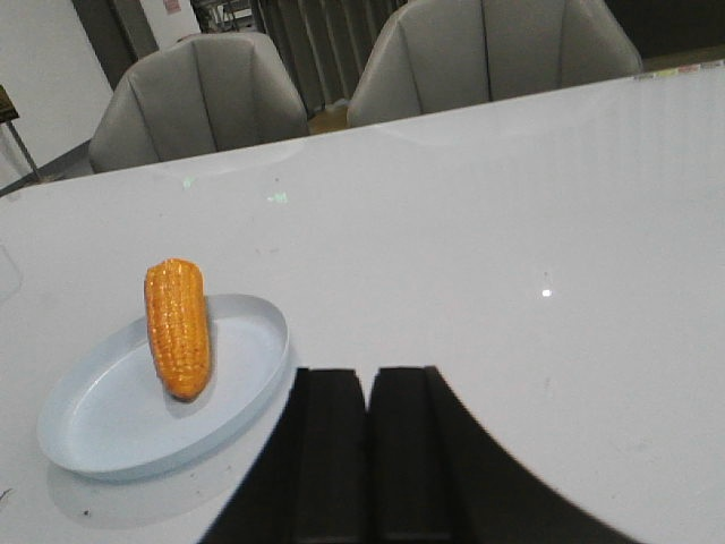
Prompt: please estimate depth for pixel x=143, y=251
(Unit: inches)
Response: Maybe 26.4 inches.

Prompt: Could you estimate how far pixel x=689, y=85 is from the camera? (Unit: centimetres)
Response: 69.2 centimetres from the camera.

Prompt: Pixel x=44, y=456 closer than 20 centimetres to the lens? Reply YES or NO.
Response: NO.

